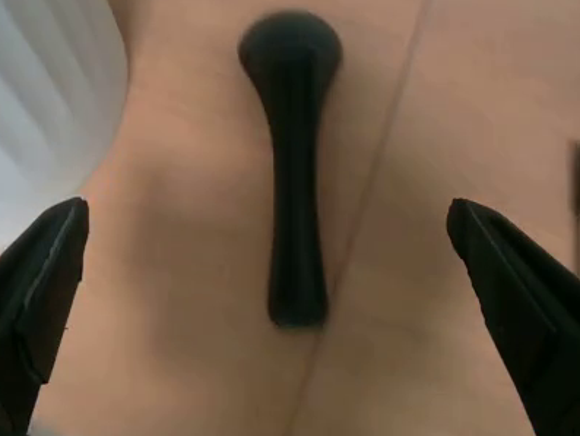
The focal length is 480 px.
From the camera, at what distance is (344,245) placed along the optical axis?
211 mm

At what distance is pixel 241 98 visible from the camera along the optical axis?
0.761 feet

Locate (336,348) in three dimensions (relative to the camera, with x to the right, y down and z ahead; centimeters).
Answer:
(1.8, 5.2, 19.1)

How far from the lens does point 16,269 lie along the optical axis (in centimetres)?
8.7

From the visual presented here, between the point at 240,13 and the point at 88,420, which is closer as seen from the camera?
the point at 88,420

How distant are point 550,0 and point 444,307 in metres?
0.202

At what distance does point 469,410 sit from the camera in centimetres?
18.5

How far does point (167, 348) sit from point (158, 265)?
3.5 cm

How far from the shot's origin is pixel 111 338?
18.5 centimetres

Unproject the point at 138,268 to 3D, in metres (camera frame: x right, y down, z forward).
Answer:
(-0.065, 0.021, 0.197)

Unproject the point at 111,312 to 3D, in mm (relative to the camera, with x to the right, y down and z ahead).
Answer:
(-73, 39, 189)

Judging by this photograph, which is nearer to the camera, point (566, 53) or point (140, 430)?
point (140, 430)

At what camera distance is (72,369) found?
0.585ft

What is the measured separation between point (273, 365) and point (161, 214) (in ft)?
0.266

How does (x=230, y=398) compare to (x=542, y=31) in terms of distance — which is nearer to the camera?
(x=230, y=398)

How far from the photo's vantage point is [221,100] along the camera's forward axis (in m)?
0.230

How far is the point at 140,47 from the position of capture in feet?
0.769

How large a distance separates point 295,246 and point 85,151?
0.326 feet

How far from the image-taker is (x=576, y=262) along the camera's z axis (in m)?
0.215

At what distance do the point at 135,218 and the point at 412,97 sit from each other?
15.1 centimetres

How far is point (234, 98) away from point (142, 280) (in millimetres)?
98
